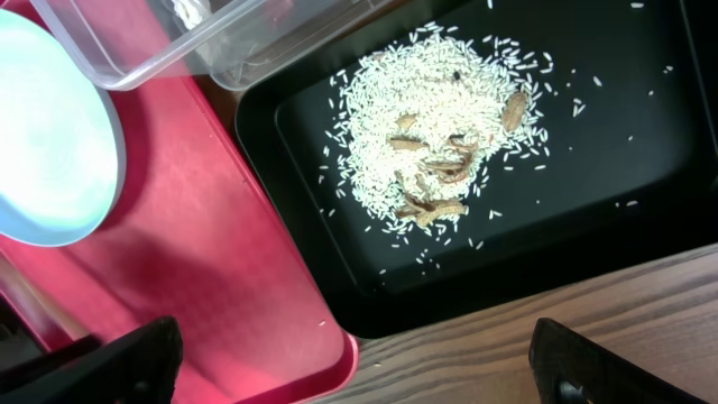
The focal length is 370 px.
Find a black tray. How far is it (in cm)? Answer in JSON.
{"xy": [562, 240], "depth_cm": 24.6}
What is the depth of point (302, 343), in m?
0.31
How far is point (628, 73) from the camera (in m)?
0.21
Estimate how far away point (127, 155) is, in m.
0.29
